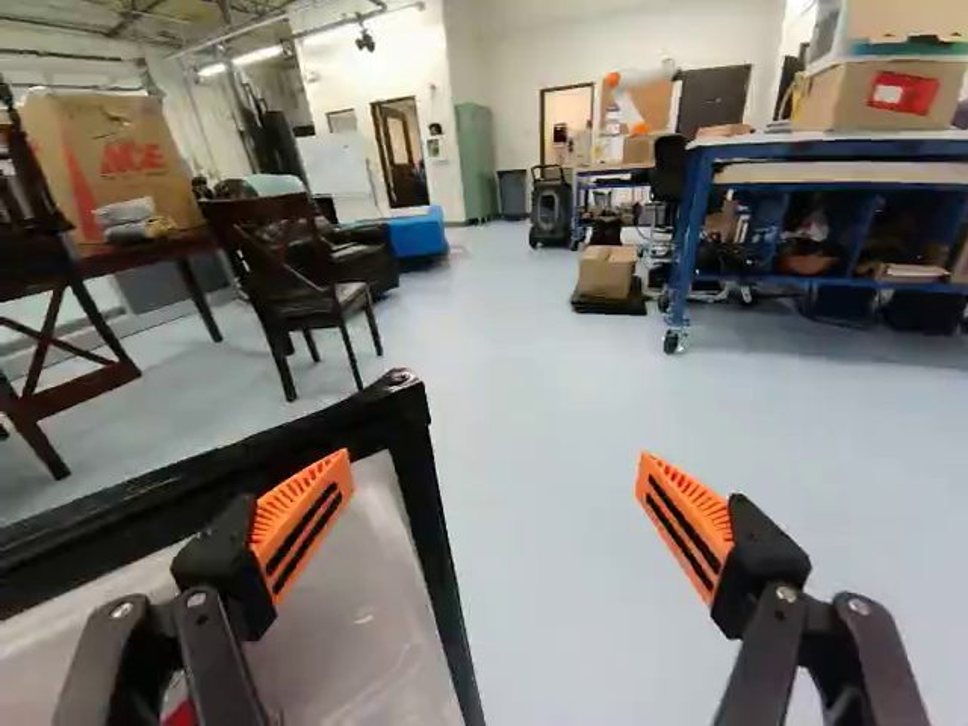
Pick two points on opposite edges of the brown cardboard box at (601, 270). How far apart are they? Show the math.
Actual size ≈ 38.5 cm
Endpoints: (579, 269), (633, 273)
Apparent size = √((633 − 579)² + (273 − 269)²) = 54 px
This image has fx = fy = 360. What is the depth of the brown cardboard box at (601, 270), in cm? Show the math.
Distance = focal length × actual size ÷ apparent size = 360 × 38.5 ÷ 54 = 256.7 cm
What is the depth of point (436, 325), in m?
2.570
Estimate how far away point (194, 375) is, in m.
2.104
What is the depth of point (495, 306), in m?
2.834
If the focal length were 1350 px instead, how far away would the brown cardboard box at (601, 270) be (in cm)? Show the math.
Distance = focal length × actual size ÷ apparent size = 1350 × 38.5 ÷ 54 = 962.5 cm
